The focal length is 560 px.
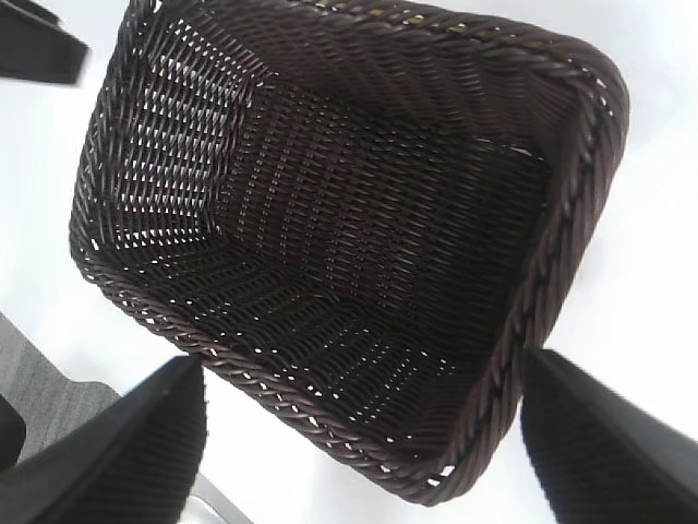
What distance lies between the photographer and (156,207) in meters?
0.39

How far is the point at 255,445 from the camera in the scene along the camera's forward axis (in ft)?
1.29

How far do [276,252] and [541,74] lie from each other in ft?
0.74

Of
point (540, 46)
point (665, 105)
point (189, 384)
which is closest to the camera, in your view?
point (189, 384)

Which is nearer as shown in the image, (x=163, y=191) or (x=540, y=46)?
(x=540, y=46)

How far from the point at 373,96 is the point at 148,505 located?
0.28 metres

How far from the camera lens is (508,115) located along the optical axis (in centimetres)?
27.9

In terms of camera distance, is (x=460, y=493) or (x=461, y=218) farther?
(x=461, y=218)

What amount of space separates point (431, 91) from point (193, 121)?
183 millimetres

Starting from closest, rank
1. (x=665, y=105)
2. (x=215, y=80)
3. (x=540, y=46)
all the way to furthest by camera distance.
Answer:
(x=540, y=46) → (x=665, y=105) → (x=215, y=80)

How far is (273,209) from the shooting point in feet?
1.29

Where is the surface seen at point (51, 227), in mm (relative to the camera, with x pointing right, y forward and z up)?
(-282, 530, 21)

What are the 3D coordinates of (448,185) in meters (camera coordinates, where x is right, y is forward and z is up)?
(0.058, 0.337, 0.039)

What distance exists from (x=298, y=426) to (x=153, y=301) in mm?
118

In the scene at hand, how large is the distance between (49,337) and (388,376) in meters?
0.37

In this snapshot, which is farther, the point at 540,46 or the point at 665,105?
the point at 665,105

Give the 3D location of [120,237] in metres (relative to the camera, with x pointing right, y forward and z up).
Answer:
(-0.154, 0.374, 0.008)

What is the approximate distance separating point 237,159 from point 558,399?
13.62 inches

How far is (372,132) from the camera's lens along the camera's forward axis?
1.194 feet

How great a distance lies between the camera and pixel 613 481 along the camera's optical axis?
0.08 meters

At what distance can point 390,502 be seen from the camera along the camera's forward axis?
0.35 m

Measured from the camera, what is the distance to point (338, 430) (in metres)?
0.25

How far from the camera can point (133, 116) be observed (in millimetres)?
364
